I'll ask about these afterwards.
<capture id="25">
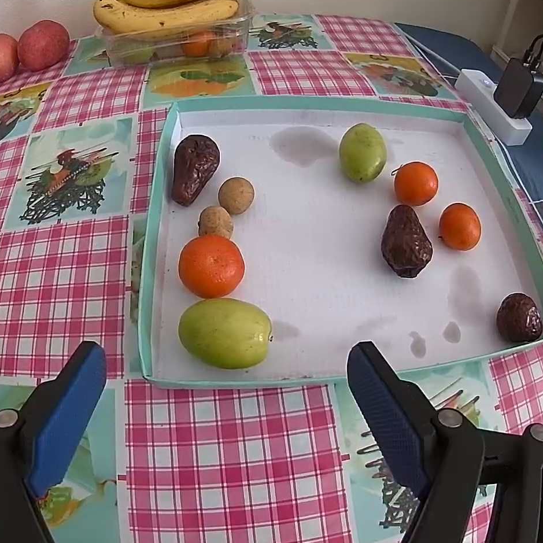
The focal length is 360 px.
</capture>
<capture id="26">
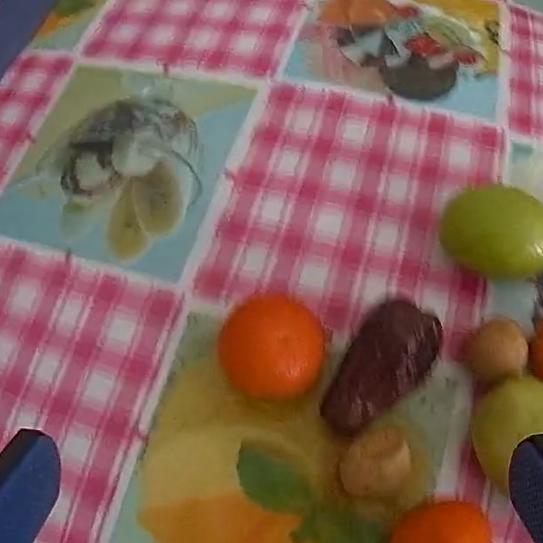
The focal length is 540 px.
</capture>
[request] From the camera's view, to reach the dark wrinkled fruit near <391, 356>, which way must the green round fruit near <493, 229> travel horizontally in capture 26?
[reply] left
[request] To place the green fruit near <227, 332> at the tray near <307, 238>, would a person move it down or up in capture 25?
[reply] up
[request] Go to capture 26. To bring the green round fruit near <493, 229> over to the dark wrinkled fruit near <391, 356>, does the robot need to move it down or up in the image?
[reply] down
